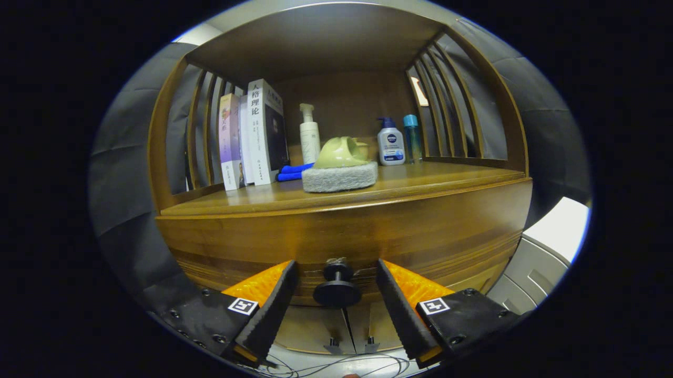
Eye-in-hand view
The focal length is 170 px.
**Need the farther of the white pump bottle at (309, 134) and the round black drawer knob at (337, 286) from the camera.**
The white pump bottle.

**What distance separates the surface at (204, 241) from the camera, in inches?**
5.9 in.

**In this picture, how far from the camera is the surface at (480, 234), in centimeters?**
14.2 cm.

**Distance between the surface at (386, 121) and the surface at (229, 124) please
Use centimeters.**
35.2 cm.

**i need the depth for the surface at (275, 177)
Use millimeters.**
335 mm.

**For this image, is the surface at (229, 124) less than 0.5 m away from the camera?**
Yes.

